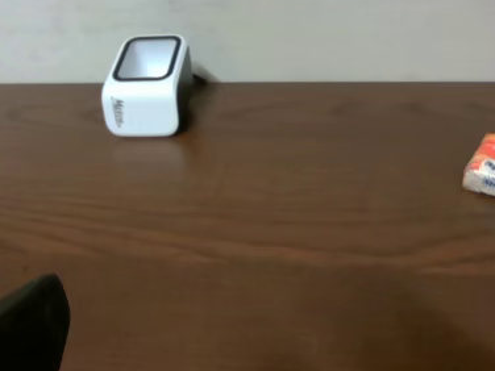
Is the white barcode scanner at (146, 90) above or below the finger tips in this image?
The white barcode scanner at (146, 90) appears above the finger tips in the image.
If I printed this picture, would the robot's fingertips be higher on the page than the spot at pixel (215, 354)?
Yes.
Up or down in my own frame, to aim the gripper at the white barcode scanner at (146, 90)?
In the gripper's frame, pointing straight at the white barcode scanner at (146, 90) requires the gripper to move down.
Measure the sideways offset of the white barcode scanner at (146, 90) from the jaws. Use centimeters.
About 14.0 cm to the left, I think.
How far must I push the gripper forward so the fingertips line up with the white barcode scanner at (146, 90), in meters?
The white barcode scanner at (146, 90) is 0.387 m ahead.
